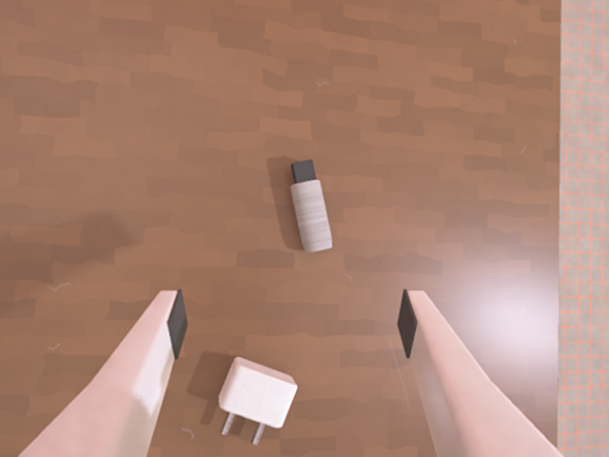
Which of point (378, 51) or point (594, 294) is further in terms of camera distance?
point (594, 294)

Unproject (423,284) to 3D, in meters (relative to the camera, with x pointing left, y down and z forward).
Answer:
(-0.080, 0.037, 0.283)

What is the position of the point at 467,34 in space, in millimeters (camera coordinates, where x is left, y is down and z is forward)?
(-114, -135, 296)

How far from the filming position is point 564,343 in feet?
4.056

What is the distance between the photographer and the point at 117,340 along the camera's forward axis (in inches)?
9.53

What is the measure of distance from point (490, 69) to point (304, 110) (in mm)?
139

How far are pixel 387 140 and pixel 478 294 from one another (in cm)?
12.2

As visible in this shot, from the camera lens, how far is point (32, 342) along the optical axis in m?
0.233

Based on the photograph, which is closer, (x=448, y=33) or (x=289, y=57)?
(x=289, y=57)

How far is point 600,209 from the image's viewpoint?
128.0 centimetres

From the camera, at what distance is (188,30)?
25.7 cm

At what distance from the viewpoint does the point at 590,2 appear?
1.299 meters

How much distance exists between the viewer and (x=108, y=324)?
0.792 feet

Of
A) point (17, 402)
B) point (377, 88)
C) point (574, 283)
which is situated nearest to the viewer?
point (17, 402)

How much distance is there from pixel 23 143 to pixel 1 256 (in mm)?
63

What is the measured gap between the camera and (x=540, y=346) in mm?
299

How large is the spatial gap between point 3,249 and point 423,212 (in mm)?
251

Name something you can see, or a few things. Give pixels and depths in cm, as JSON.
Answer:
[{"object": "plug", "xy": [310, 208], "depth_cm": 25.1}]
